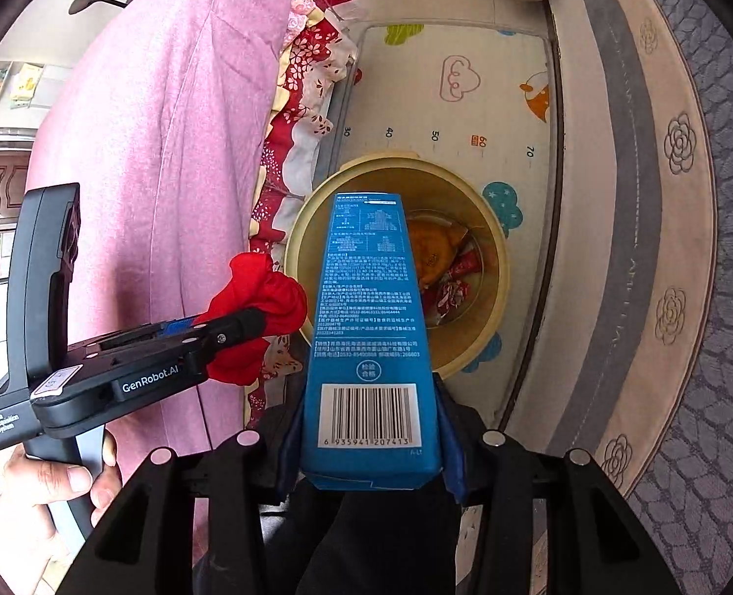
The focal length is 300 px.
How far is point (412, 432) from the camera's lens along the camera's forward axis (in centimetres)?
9.1

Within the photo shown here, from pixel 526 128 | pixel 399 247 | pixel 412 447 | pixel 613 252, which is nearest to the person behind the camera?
pixel 412 447

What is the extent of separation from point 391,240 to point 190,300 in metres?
0.277

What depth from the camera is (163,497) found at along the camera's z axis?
1.89 inches

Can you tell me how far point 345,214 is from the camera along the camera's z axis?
167mm

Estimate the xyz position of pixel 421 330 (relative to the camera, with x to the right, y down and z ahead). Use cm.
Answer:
(2.2, 1.3, 11.7)

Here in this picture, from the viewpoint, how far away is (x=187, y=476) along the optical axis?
0.063 m

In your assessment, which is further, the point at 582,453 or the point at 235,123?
the point at 235,123

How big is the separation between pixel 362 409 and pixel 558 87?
707 millimetres

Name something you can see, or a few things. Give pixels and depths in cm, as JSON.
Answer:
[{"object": "blue nasal spray box", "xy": [369, 321], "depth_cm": 12.0}, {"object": "bin", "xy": [497, 252], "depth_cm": 30.5}, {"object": "pink cover", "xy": [173, 149], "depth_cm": 24.0}]

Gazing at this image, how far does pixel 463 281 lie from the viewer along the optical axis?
0.542m

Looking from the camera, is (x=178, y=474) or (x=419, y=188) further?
(x=419, y=188)

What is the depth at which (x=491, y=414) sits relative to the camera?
1.903 feet

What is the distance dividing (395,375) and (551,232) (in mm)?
539

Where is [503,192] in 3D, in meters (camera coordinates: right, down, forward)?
(0.269, -0.209, 0.523)

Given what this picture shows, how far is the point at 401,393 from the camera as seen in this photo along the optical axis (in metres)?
0.100

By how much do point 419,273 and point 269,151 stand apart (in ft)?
1.042

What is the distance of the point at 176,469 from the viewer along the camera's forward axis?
61 millimetres
